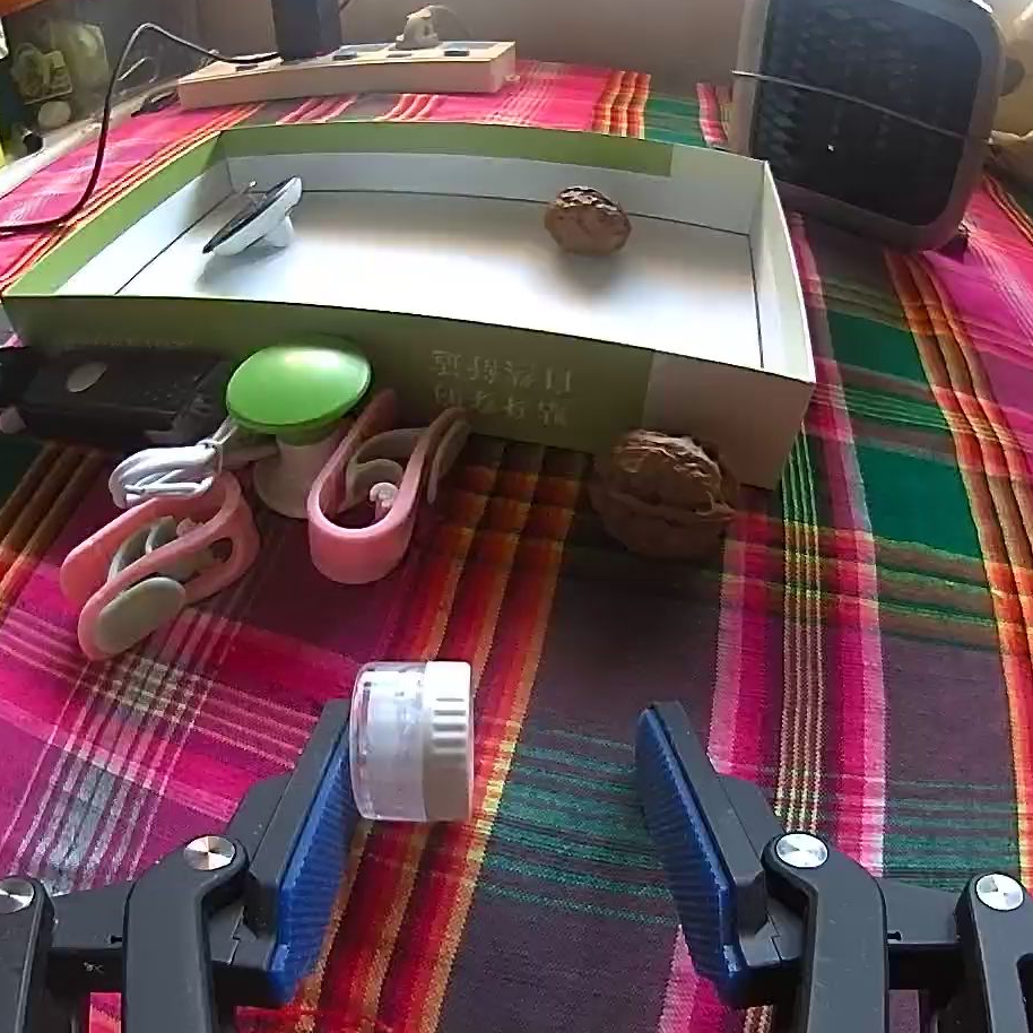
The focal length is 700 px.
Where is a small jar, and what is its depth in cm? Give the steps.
Location: (410, 711)
Edge pixels: (348, 743), (471, 741)
Span in the image = √((471 − 348)² + (743 − 741)²) = 123 px
Real span ≈ 1.8 cm
Depth = focal length × real span ÷ span in the image = 700 × 1.8 ÷ 123 = 10.2 cm
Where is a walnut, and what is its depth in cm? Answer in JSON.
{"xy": [587, 220], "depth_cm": 21.5}
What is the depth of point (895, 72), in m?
0.198
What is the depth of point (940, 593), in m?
0.144
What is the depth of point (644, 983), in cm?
9.7
